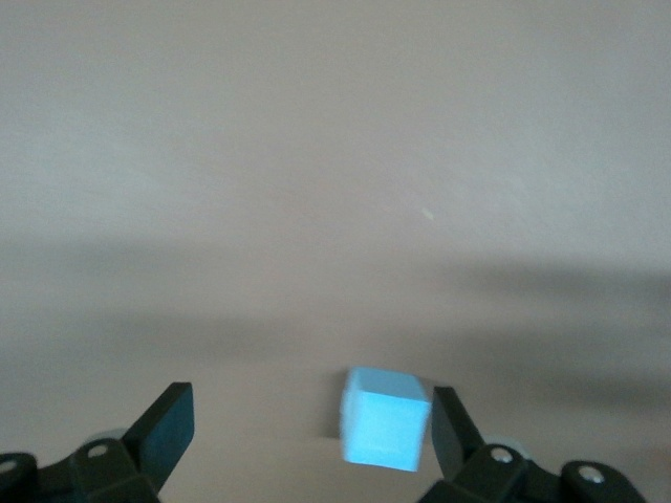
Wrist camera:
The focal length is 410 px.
Question: I want to know how far the blue block at (385, 418) is from the camera.
Answer: about 12.9 inches

Question: depth from camera for the spot at pixel (536, 472)
Answer: about 4.1 inches

Question: How far into the scene is the spot at pixel (197, 36), counting from the camera?
Answer: about 13.5 inches

Question: Need depth of the spot at pixel (359, 325) from the camera.
Answer: about 14.5 inches

Question: How far off is the spot at pixel (433, 41) from whoever took this picture?
Answer: about 13.7 inches

Question: Please estimate how far the blue block at (385, 418) lies from the spot at pixel (249, 294).
Answer: about 6.2 inches

Question: distance from camera to the spot at pixel (268, 199)?
Answer: about 14.1 inches

